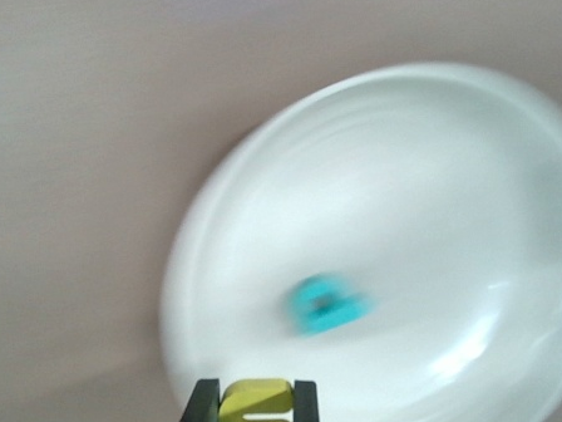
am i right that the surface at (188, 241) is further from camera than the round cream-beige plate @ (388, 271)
No

